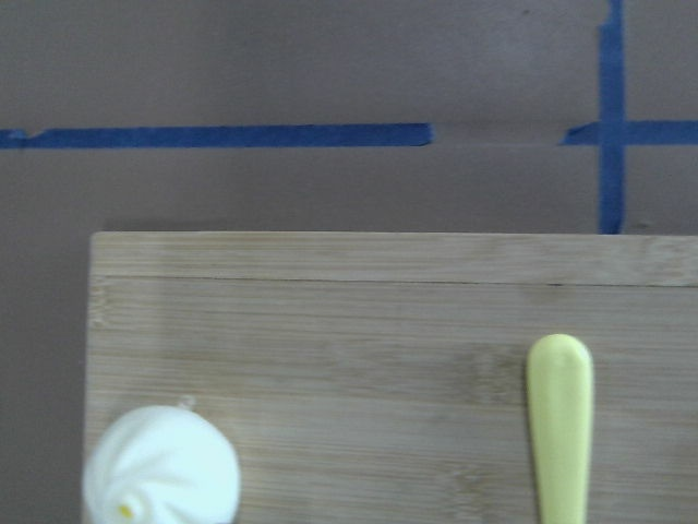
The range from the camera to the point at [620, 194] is 200 millimetres.
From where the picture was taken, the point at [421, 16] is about 218 millimetres away.
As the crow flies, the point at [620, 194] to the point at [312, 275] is 127 millimetres.
